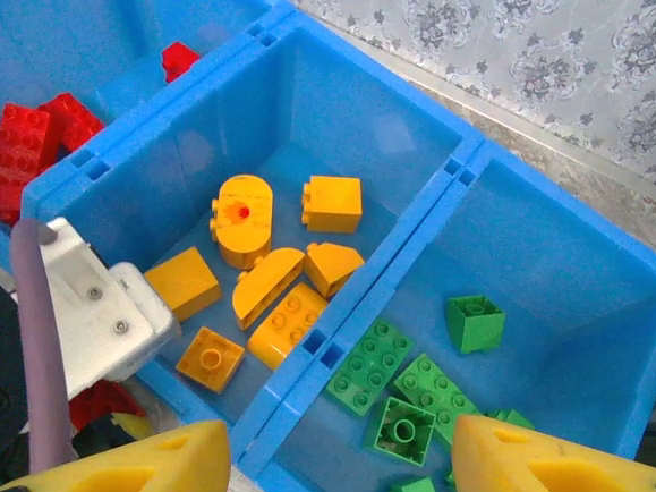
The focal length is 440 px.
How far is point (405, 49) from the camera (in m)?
0.460
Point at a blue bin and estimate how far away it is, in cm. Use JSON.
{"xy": [596, 306], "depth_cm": 30.8}
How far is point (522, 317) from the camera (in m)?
0.353
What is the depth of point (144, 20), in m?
0.365
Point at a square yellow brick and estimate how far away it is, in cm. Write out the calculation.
Location: (182, 280)
Endpoints: (169, 260), (201, 309)
Span in pixels = √((201 − 169)² + (309 − 260)²) = 59 px
Physical span ≈ 4.1 cm
Depth = focal length × physical span / span in pixels = 440 × 4.1 / 59 = 30.6 cm
